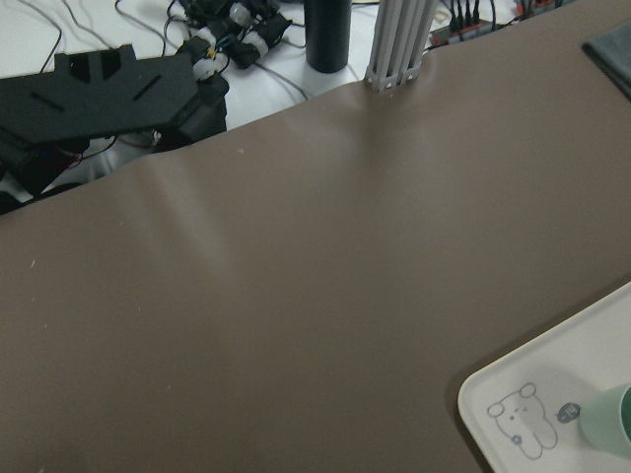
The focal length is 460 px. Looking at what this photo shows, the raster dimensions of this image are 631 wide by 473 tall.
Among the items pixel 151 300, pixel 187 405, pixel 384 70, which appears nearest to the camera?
pixel 187 405

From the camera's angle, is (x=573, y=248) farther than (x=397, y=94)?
No

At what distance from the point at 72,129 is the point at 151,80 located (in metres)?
0.105

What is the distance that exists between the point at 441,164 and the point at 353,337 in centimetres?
23.2

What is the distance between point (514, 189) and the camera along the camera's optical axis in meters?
0.541

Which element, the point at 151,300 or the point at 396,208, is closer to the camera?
the point at 151,300

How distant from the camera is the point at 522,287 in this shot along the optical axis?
50.2cm

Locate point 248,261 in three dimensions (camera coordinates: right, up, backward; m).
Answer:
(-0.073, -0.025, -0.501)

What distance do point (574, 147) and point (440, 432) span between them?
37.7 centimetres

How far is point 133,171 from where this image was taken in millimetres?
529

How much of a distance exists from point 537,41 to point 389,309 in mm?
423

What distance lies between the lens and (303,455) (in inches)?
17.38

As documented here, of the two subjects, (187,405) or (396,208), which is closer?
(187,405)

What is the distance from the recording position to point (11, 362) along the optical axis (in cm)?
45.9

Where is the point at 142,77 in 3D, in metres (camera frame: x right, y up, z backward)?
(-0.204, 0.191, -0.539)

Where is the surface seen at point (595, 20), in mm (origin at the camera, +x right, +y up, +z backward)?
(386, 303, -630)

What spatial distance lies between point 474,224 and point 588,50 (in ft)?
1.017

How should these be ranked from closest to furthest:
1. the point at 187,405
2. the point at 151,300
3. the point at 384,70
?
the point at 187,405
the point at 151,300
the point at 384,70

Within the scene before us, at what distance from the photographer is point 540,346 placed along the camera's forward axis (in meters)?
0.479

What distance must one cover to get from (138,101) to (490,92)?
43.1 cm

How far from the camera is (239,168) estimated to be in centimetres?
53.7

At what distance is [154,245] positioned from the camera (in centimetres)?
50.2

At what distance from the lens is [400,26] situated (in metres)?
0.521
